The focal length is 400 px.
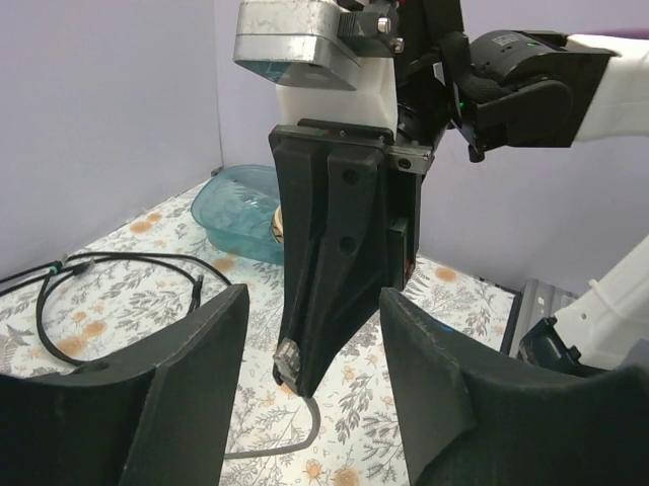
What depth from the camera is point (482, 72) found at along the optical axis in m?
0.24

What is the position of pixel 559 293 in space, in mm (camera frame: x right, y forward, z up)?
(447, 725, -85)

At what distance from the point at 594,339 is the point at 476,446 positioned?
1.414ft

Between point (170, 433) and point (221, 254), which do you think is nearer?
point (170, 433)

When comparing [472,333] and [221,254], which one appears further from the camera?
[221,254]

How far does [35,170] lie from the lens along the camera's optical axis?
61.9 centimetres

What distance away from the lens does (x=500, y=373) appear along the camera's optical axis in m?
0.07

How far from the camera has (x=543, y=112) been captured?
9.03 inches

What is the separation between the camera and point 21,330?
1.842 ft

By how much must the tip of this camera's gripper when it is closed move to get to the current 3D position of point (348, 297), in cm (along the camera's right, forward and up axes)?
(1.8, 5.7, -0.8)

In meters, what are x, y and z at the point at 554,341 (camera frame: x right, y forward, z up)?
(0.267, 0.442, -0.107)

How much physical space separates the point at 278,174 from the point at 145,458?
0.15m

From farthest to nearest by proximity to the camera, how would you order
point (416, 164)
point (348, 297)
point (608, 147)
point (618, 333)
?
point (608, 147) → point (618, 333) → point (348, 297) → point (416, 164)

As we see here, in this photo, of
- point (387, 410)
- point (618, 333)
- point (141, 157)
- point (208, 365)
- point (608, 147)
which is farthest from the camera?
point (141, 157)

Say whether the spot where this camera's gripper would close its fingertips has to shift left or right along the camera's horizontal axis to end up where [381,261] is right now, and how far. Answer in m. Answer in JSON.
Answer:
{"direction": "right", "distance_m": 0.036}

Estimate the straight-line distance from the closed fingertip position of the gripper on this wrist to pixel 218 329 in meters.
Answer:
0.05

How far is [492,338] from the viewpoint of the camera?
0.63 m

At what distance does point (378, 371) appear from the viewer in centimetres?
56.1

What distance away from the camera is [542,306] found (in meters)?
0.69

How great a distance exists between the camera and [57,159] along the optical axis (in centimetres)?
64.2

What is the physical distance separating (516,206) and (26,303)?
816 mm

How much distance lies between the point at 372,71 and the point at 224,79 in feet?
2.64

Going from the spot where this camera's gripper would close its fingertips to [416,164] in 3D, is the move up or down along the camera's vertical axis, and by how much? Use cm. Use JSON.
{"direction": "up", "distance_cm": 5.5}

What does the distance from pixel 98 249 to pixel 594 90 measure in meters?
0.74

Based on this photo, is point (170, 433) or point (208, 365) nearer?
point (170, 433)

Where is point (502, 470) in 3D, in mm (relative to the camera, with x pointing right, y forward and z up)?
(28, 59, -34)

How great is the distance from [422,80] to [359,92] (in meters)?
0.10
